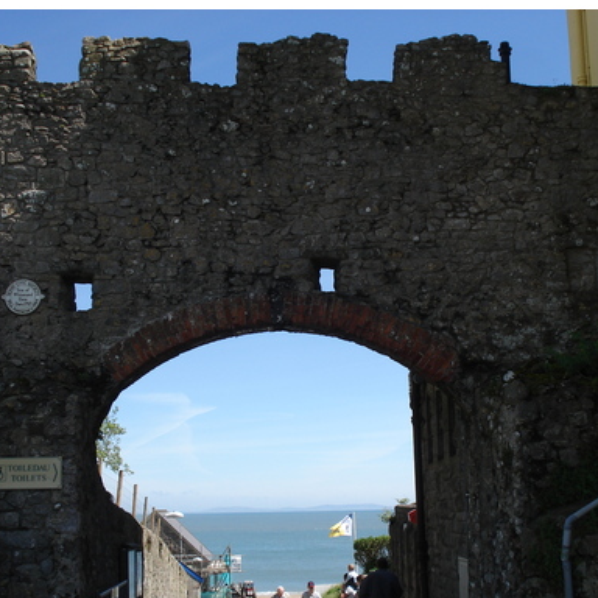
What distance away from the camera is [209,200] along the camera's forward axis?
888cm

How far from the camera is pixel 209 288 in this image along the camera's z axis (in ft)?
28.4

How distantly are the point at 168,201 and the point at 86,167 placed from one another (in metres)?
0.91

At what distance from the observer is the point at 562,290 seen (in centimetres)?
875

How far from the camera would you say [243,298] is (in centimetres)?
859

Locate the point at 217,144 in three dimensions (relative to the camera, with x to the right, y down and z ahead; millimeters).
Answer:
(-833, -1577, 9033)

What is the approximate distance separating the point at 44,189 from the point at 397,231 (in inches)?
141

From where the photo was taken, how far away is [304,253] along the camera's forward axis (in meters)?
8.75

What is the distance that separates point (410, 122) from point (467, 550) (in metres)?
4.56

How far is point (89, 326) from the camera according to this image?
8592mm

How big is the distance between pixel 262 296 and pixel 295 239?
0.69 meters

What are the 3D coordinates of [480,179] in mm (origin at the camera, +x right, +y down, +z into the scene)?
(1870, -1223, 8998)

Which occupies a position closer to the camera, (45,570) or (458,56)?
(45,570)

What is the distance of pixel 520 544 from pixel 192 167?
4878 millimetres

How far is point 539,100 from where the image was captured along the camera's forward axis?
9181 millimetres

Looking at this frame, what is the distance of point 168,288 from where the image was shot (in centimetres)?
864

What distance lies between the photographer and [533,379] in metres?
8.16

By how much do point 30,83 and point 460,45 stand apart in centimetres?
445

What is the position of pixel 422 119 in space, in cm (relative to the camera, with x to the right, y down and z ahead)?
(129, -186, 913)
